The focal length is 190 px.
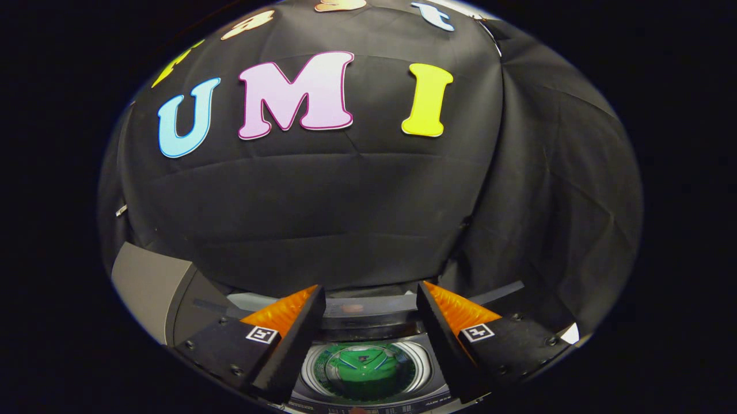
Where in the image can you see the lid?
(368, 305)

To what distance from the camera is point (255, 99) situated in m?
0.38

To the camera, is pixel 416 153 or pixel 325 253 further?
pixel 325 253

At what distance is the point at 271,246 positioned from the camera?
0.71 meters

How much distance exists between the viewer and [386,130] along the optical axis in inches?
21.14

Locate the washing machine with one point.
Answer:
[147, 282]

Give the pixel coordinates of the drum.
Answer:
(311,368)

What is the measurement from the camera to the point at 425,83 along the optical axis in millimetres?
444

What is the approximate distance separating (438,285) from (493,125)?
3.493 ft

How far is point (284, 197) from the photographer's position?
23.77 inches

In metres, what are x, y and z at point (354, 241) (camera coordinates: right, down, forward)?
(-0.078, 0.126, 0.770)

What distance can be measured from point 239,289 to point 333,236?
2.607ft

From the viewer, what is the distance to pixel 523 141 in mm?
480

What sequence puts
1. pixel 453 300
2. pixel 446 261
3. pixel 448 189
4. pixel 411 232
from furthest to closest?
pixel 446 261 > pixel 411 232 > pixel 448 189 > pixel 453 300

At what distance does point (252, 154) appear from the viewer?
49.1cm

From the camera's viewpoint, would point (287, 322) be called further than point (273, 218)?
No

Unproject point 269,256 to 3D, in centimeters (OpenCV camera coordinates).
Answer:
(-46.5, 21.6, 73.5)

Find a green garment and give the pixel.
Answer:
(368, 368)

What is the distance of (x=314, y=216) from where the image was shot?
66.9 centimetres

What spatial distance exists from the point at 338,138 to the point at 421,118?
0.906 feet

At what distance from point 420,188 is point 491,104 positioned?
507mm
